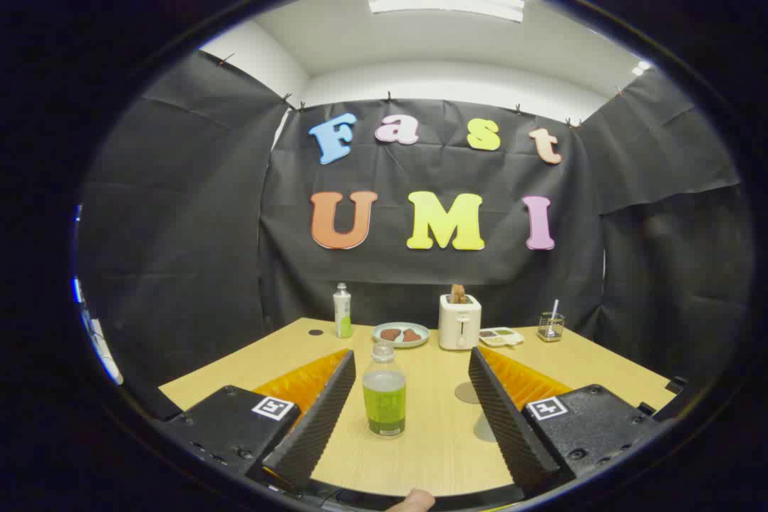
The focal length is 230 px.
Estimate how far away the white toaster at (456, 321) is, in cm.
68.4
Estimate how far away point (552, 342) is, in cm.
64.1
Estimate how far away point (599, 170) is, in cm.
89.7
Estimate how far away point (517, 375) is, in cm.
10.6
